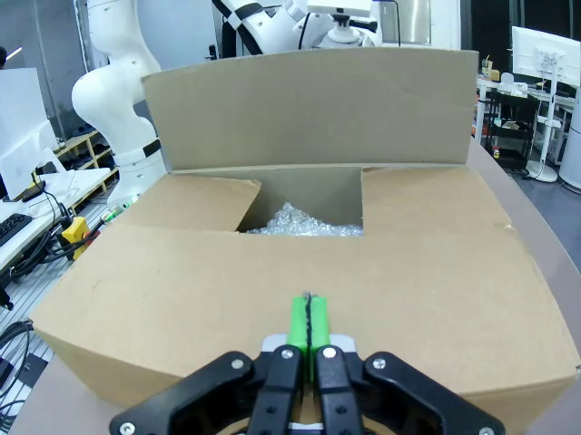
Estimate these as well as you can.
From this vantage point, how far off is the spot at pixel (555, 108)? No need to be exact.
87 inches
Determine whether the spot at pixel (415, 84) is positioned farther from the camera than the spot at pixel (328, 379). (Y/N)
Y
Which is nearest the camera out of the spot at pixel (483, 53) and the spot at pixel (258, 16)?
The spot at pixel (258, 16)
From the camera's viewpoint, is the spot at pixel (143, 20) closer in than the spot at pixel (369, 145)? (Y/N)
N
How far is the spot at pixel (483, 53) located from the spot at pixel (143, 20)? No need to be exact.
165 inches
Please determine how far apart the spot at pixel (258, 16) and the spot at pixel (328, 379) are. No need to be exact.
21 inches
